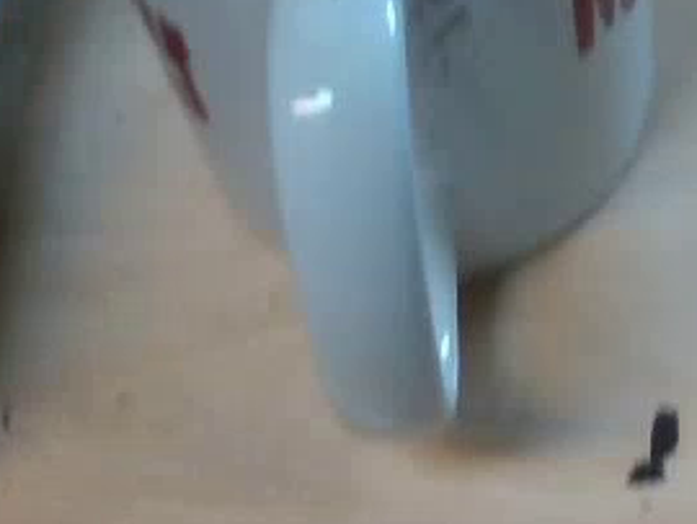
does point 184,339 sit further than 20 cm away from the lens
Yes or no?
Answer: yes
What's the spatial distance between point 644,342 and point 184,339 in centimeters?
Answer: 7.6 cm
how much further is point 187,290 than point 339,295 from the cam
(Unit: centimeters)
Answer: 8.0 cm
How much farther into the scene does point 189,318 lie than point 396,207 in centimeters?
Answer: 8.2 cm
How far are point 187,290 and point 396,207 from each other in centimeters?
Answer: 9.2 cm
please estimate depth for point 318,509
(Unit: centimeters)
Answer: 24.1 cm
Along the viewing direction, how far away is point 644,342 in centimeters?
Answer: 24.7 cm
